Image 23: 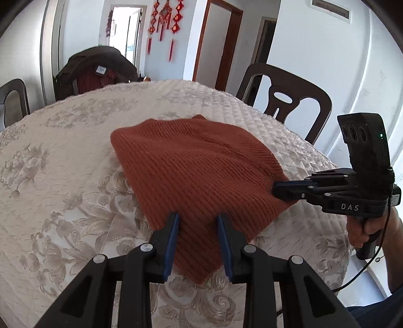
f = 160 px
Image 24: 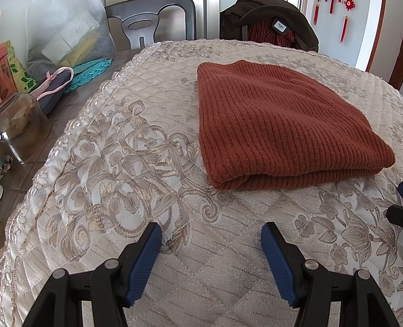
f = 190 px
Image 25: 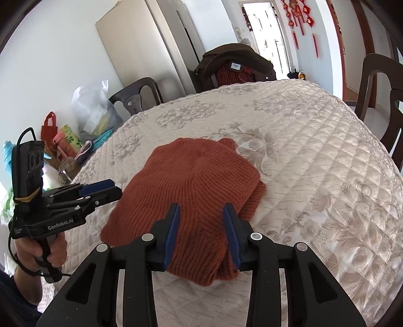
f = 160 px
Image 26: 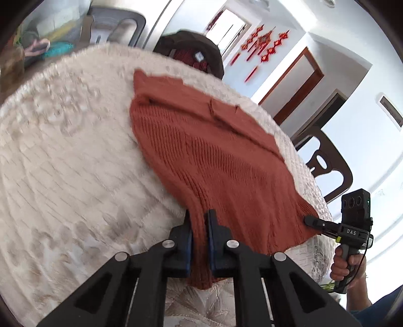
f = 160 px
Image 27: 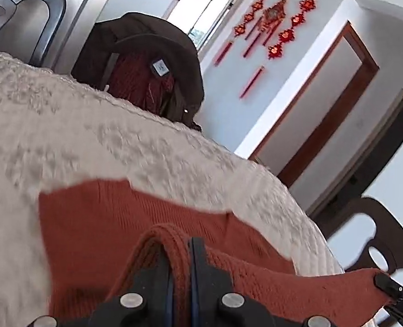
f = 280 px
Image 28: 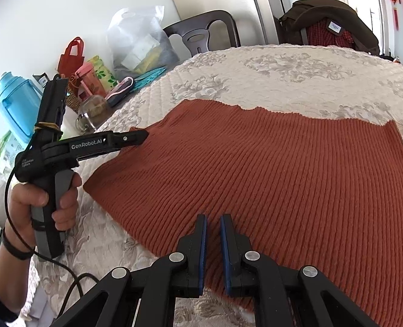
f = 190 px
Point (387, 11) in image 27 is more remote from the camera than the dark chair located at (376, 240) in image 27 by 116.4 centimeters.
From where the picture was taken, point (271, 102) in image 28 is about 24.2 centimeters away.
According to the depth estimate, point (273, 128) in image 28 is 18.6 centimeters from the camera.
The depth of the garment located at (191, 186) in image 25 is 17.6 centimeters.
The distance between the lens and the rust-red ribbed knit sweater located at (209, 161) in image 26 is 18.4 centimeters.
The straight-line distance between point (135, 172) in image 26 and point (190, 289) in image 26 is 11.3 centimeters.
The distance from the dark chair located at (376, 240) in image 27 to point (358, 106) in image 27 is 278.8 centimeters.
